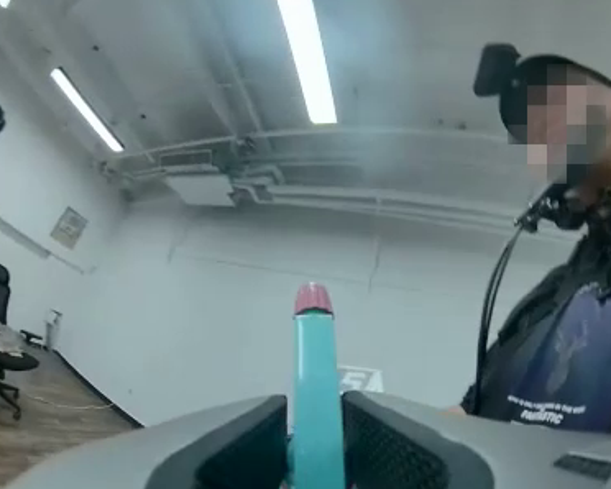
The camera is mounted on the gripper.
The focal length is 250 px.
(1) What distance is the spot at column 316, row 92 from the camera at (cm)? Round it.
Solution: 164 cm.
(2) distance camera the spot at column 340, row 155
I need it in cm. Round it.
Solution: 285 cm.
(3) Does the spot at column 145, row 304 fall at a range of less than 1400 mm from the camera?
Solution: No.
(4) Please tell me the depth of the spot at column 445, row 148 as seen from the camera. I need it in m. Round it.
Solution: 2.56 m.
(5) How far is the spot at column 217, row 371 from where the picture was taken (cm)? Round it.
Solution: 236 cm.
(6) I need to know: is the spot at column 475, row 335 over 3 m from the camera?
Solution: No.
